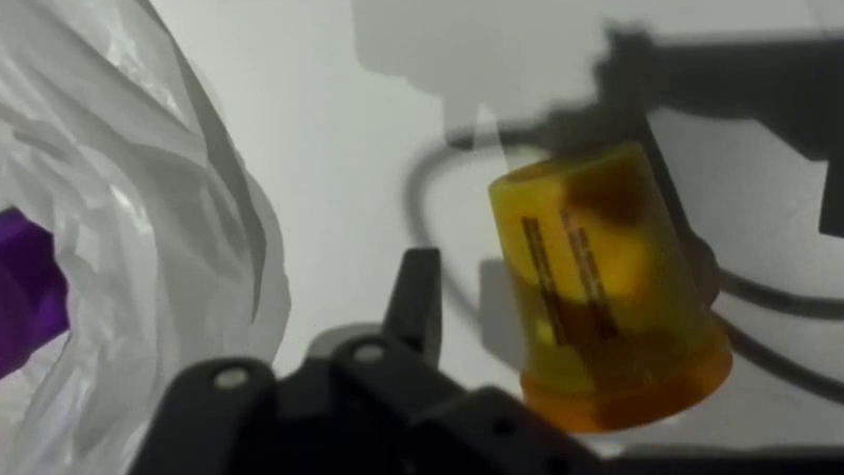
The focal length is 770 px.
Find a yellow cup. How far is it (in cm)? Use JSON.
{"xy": [624, 336], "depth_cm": 16.5}
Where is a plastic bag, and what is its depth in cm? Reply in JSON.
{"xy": [73, 110], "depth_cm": 20.0}
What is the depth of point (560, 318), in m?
0.169
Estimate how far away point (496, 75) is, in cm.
20.1
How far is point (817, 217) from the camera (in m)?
0.187
